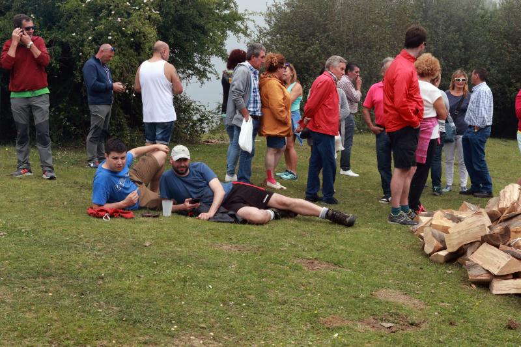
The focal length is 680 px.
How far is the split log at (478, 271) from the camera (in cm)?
611.3
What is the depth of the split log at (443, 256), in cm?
677.7
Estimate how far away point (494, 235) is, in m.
6.441
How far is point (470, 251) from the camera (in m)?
6.613
